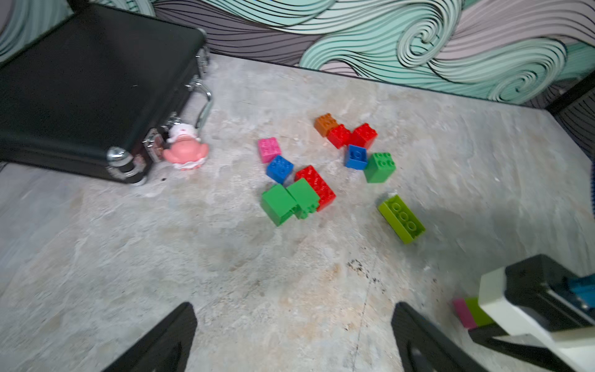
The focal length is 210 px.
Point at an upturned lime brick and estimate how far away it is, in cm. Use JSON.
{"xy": [400, 219], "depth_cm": 31.1}
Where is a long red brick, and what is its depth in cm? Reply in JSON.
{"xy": [317, 187], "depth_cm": 31.1}
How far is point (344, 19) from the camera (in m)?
0.465
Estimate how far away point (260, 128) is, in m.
0.380
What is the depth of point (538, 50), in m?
0.512
